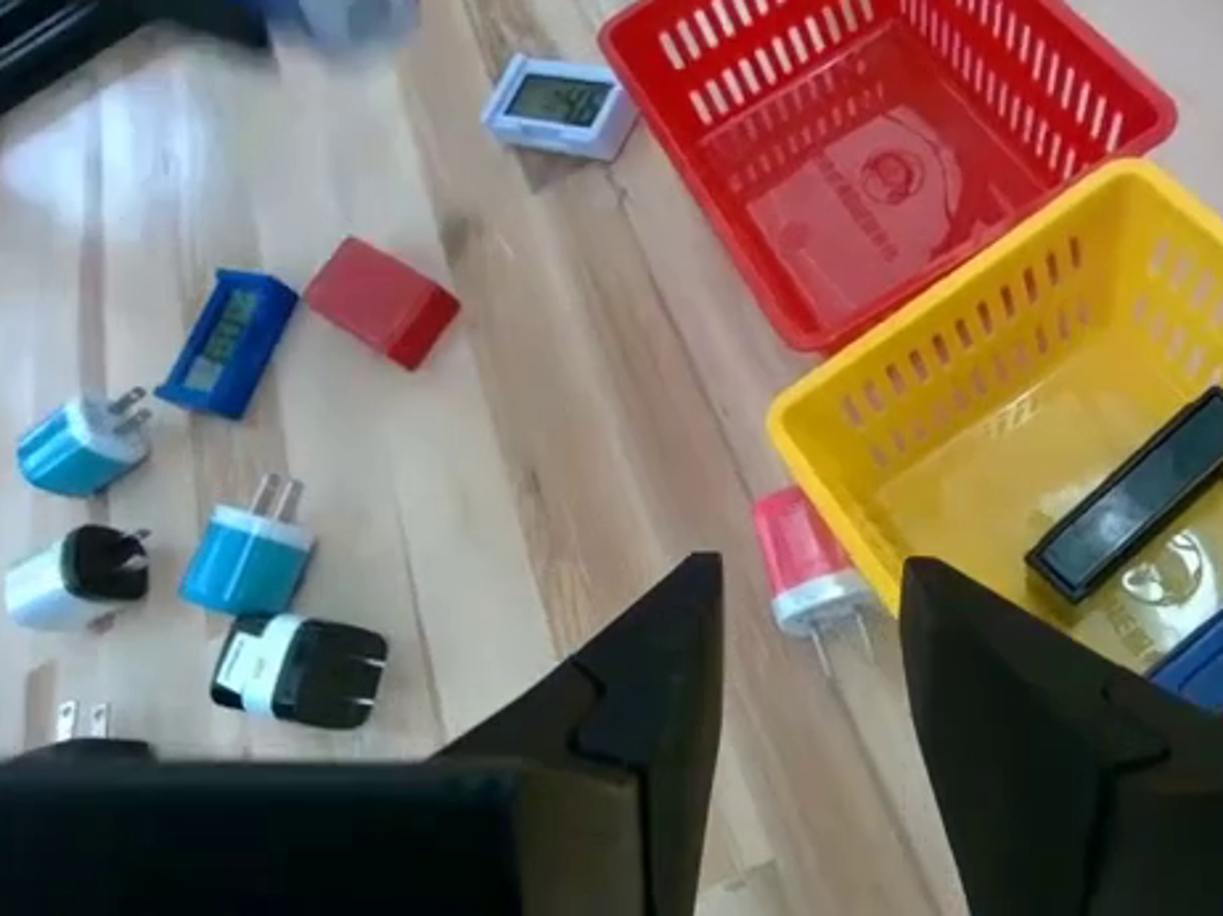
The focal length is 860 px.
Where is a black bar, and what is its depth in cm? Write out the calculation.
Location: (1200, 443)
Edge pixels: (1122, 467), (1170, 520)
Apparent span = √((1170 - 1122)² + (520 - 467)²) = 72 px
Physical span ≈ 1.6 cm
Distance from the camera = focal length · physical span / apparent span = 860 · 1.6 / 72 = 19.1 cm
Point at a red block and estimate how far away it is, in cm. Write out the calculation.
Location: (371, 292)
Edge pixels: (358, 338), (405, 265)
Apparent span = √((405 - 358)² + (338 - 265)²) = 87 px
Physical span ≈ 3.4 cm
Distance from the camera = focal length · physical span / apparent span = 860 · 3.4 / 87 = 33.6 cm
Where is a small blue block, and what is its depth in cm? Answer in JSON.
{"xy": [1219, 665], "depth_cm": 18.3}
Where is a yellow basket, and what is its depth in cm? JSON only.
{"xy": [954, 430], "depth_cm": 25.2}
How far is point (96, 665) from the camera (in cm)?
33.3
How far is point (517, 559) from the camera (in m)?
0.291
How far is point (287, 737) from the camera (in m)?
0.294
